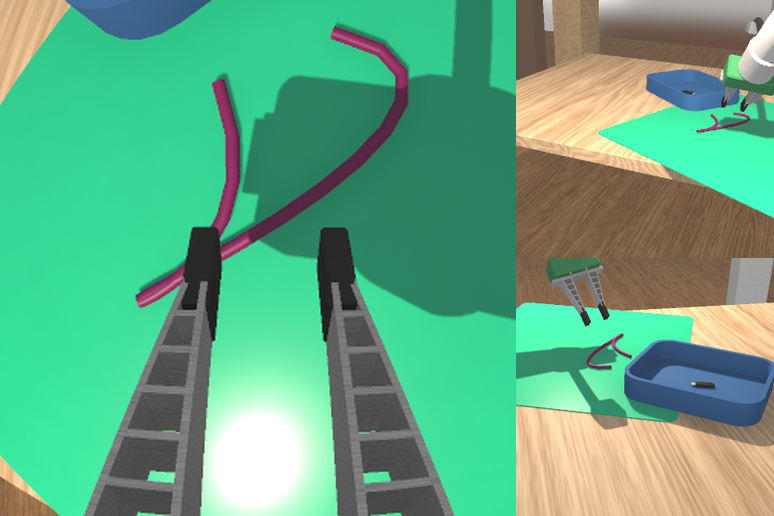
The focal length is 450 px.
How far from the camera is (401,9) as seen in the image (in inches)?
7.39

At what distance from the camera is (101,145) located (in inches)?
8.63

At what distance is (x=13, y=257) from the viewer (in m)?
0.234

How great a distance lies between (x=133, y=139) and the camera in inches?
8.50

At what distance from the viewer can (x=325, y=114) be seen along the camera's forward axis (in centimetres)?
19.8

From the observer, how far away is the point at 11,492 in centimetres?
108.3

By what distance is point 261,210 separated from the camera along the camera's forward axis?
207 millimetres

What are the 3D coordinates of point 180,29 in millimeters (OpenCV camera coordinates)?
(-40, -115, 208)

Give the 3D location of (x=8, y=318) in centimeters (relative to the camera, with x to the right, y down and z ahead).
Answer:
(-14.6, 3.7, 23.8)

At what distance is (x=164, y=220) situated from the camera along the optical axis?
21.6 cm

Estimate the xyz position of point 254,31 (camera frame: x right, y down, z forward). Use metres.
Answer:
(-0.003, -0.109, 0.201)

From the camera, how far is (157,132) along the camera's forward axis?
0.700ft
